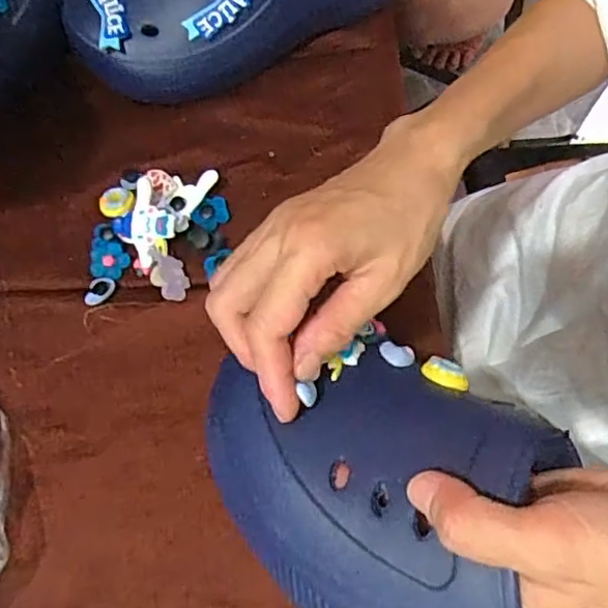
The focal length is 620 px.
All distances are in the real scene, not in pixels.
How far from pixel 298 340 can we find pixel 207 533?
0.162 m

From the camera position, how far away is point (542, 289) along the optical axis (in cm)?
47.3

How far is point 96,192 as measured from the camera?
0.442 meters

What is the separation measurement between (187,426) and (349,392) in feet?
0.458

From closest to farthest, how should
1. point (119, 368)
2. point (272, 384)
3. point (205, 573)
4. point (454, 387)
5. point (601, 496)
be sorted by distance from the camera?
1. point (601, 496)
2. point (272, 384)
3. point (454, 387)
4. point (205, 573)
5. point (119, 368)

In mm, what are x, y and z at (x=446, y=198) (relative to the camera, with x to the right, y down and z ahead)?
(68, -50, 283)

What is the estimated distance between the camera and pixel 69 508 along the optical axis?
0.390 meters

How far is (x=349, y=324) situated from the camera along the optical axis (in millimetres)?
274

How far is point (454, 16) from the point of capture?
628mm

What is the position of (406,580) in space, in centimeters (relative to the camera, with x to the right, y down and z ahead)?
(3.9, 10.2, 24.6)

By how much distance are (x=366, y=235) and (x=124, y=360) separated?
0.707ft

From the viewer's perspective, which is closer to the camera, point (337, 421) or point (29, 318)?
point (337, 421)

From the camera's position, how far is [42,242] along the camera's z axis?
44.7 centimetres

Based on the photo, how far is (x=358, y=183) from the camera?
27.3 centimetres

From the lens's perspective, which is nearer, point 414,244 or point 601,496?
point 601,496

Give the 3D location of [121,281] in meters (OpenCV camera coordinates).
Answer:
(-0.121, -0.017, 0.427)

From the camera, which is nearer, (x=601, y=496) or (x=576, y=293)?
(x=601, y=496)

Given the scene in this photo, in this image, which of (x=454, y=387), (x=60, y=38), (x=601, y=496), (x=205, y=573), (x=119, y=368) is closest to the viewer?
(x=601, y=496)

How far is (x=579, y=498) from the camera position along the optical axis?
0.223 metres

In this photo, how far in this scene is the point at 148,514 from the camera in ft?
1.264

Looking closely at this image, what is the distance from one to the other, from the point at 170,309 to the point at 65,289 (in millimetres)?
78

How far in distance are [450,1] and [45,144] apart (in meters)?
0.425

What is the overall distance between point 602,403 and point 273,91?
0.321 meters
